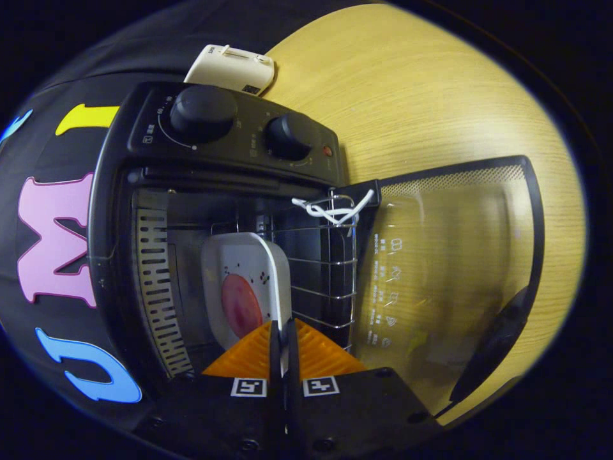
From where the camera is, is point (x=297, y=140) the more distant one compared to point (x=143, y=196)? (Y/N)
Y
distance from point (x=437, y=286) to point (x=335, y=165), in millimeters?
138 mm
For point (x=437, y=286) and point (x=330, y=356), which is farther from the camera?
point (x=437, y=286)
For this photo, is point (x=224, y=106) or point (x=351, y=253) closer to the camera?
point (x=224, y=106)
I want to know how far point (x=351, y=253) is from point (x=297, y=140). I need it in millimeters.
94 mm
depth from camera for point (x=335, y=165)
I need it in millimeters.
163 mm
I want to know how far point (x=143, y=196) is from point (x=224, y=106). I need it in millimeters.
70 mm
